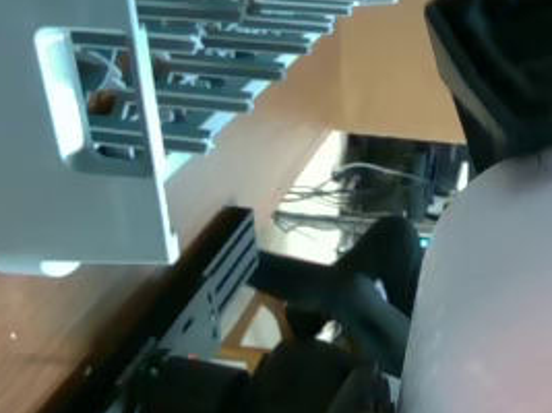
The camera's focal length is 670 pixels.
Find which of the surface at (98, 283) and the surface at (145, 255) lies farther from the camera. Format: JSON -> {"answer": "surface at (98, 283)"}
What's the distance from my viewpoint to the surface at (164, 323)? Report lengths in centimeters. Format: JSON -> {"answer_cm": 49}
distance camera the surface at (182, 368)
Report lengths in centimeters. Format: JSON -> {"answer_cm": 45}
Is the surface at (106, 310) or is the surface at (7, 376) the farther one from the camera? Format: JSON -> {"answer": "surface at (106, 310)"}
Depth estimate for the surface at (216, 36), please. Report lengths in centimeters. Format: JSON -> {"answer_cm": 50}
